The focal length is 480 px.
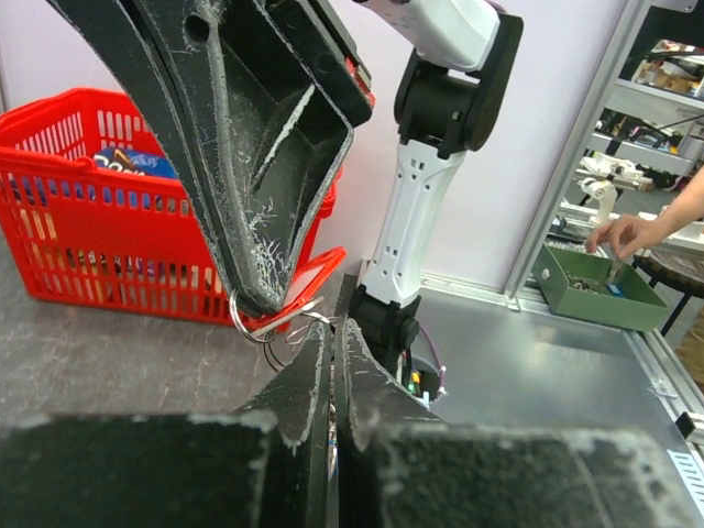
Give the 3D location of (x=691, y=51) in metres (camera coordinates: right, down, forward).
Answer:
(0.580, -0.364, 0.820)

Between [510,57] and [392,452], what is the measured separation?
0.49 m

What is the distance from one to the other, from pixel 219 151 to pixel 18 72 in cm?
95.9

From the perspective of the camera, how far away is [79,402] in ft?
1.80

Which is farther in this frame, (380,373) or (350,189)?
(350,189)

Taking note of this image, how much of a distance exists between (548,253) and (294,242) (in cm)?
90.9

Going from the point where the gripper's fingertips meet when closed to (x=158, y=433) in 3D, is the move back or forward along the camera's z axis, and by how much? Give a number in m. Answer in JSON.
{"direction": "back", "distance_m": 0.116}

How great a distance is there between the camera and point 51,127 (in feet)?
2.30

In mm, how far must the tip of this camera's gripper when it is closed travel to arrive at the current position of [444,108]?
382

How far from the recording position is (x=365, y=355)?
10.8 centimetres

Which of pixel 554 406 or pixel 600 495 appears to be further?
pixel 554 406

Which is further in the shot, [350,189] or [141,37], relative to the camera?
[350,189]

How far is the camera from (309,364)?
0.10 meters

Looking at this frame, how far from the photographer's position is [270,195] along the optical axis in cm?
14.9

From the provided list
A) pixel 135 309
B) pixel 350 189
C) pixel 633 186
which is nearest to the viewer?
pixel 135 309

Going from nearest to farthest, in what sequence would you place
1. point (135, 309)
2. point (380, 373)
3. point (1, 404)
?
point (380, 373)
point (1, 404)
point (135, 309)

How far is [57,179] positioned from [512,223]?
2.362 ft

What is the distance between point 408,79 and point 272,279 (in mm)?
405

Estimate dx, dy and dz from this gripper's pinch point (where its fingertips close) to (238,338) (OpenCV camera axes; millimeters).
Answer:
(-162, 90, 545)

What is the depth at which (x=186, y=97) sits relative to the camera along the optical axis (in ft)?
0.45

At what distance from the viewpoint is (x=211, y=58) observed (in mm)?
132

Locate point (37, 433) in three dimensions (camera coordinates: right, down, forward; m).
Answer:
(-0.022, 0.012, 0.032)

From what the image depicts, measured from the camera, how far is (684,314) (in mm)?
1944

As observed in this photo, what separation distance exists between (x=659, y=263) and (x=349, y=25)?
1341 millimetres

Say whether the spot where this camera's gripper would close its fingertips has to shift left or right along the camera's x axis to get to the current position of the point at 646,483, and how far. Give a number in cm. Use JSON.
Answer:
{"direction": "right", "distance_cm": 2.5}

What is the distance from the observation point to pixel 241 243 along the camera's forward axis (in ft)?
0.43

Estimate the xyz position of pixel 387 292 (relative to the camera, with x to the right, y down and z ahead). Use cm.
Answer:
(4.2, 3.4, 57.6)
